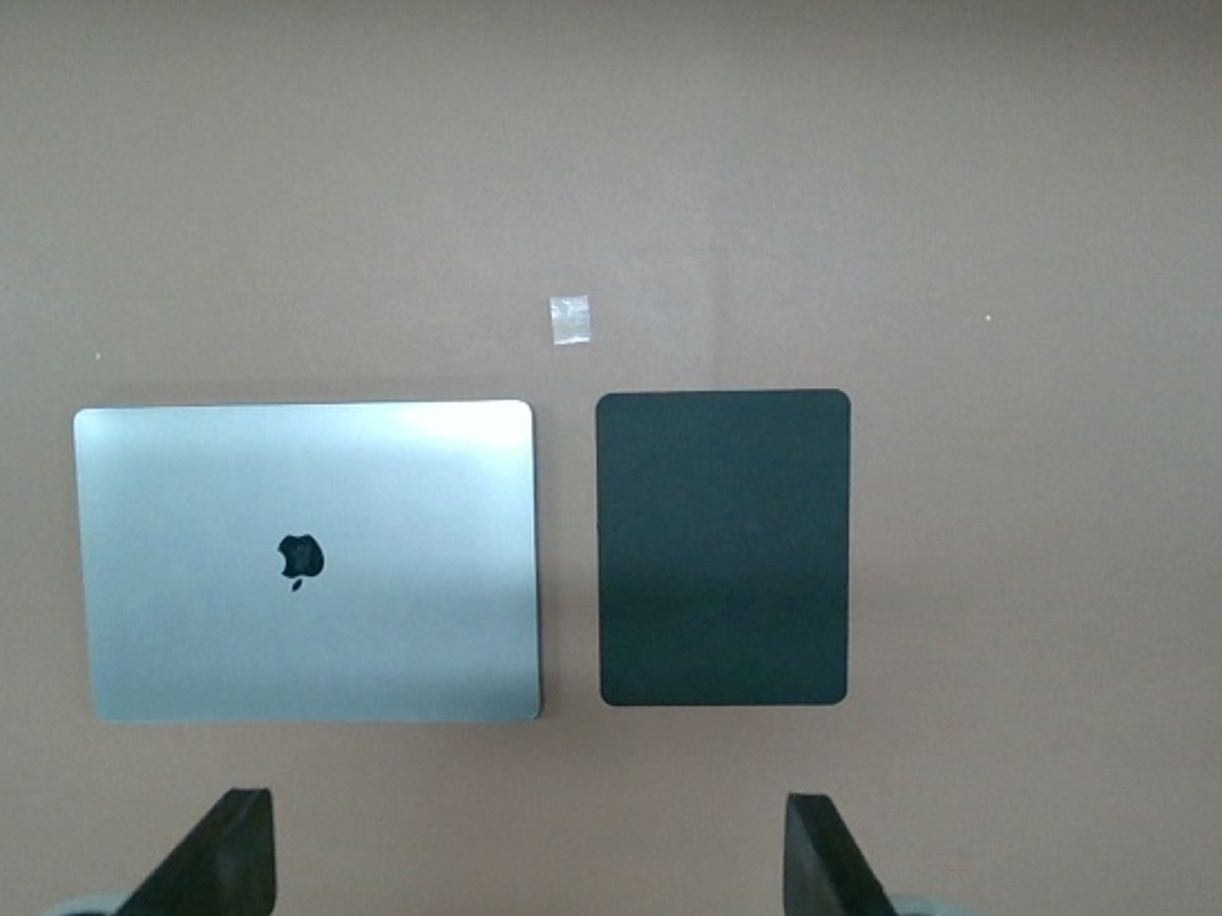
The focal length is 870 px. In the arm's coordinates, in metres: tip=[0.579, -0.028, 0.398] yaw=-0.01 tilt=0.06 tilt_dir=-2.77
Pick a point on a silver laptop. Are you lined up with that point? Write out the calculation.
Silver laptop: pixel (298, 564)
Going straight down, the gripper lands at: (603, 512)
Error right in the picture ≈ -0.201 m
Error up in the picture ≈ -0.029 m
Picture right, in the arm's axes = (cos(yaw), sin(yaw)) = (cos(-0.01), sin(-0.01)) = (1.000, -0.010)
Picture up, in the arm's axes = (-sin(yaw), cos(yaw)) = (0.010, 1.000)
Move = error right × picture right + error up × picture up = -0.201 × (1.000, -0.010) + (-0.029) × (0.010, 1.000) = (-0.201, -0.027) m
Goal = tip + move = (0.579, -0.028) + (-0.201, -0.027) = (0.378, -0.055) m
Length of the move = √((-0.201)² + (-0.027)²) = 0.203 m
Lined up (within 0.02 m)? 0.203 ≥ 0.02, so no
